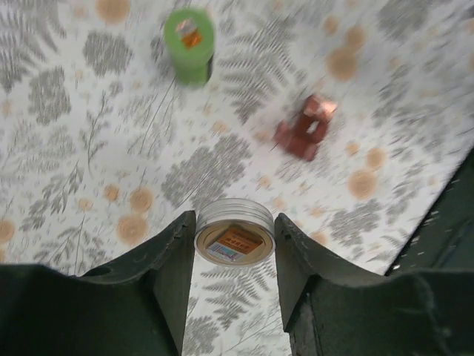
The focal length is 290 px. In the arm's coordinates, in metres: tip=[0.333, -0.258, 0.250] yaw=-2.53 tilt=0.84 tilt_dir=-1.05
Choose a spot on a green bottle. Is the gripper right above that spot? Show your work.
Green bottle: at (188, 26)
Spot straight below the gripper: (234, 218)
Gap right in the image ≈ -0.034 m
Gap up in the image ≈ 0.163 m
Image right, in the arm's axes = (cos(yaw), sin(yaw)) = (cos(-2.53), sin(-2.53)) = (-0.819, -0.574)
Image up, in the arm's axes = (-sin(yaw), cos(yaw)) = (0.574, -0.819)
Move = gap right × image right + gap up × image up = -0.034 × (-0.819, -0.574) + 0.163 × (0.574, -0.819) = (0.121, -0.114) m
New position = tip + move = (0.333, -0.258) + (0.121, -0.114) = (0.454, -0.372) m
Length of the move = √(0.121² + (-0.114)²) = 0.166 m
Lined up (within 0.02 m)? 0.166 ≥ 0.02, so no
